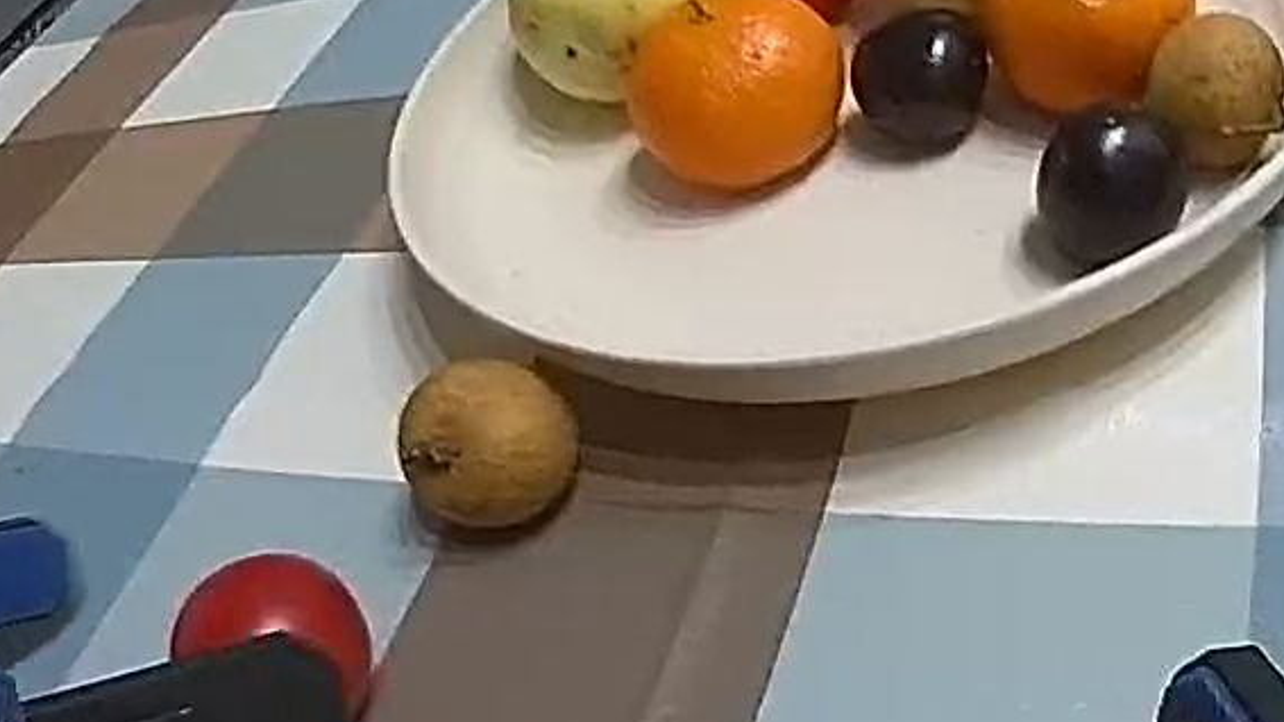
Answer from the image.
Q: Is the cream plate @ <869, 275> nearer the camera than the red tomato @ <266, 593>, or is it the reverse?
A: The red tomato is nearer the lens.
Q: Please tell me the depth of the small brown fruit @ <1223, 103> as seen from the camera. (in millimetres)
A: The small brown fruit @ <1223, 103> sits about 215 mm away.
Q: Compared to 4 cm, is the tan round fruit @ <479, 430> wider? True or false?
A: False
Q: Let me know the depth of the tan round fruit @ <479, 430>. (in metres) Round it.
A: Approximately 0.22 m.
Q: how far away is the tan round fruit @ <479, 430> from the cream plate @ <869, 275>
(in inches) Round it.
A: 3 in or so.
